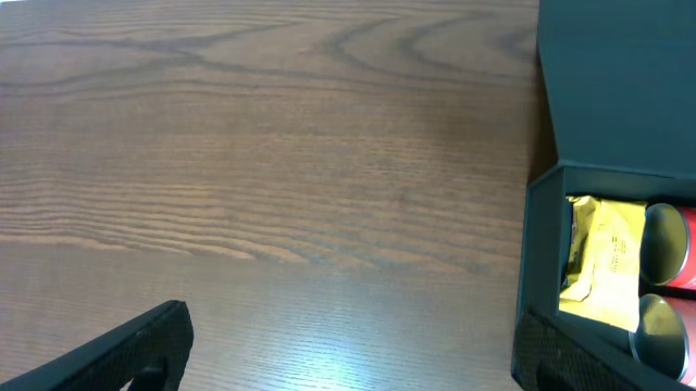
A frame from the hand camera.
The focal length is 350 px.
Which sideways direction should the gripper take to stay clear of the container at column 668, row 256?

Left

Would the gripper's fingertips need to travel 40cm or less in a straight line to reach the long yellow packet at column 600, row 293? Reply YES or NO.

YES

